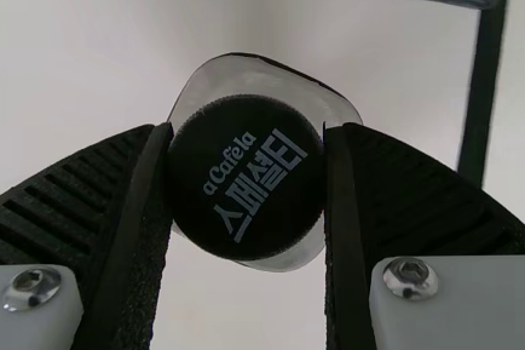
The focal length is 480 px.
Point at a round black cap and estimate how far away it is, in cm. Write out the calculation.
Position in the image: (243, 182)
Endpoints: (244, 96), (244, 259)
Apparent size = 259 - 96 = 163 px
True size ~ 3.7 cm
Distance from the camera = focal length * true size / apparent size = 480 * 3.7 / 163 = 10.9 cm
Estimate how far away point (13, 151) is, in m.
0.324
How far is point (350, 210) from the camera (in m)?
0.085
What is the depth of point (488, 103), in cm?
32.4
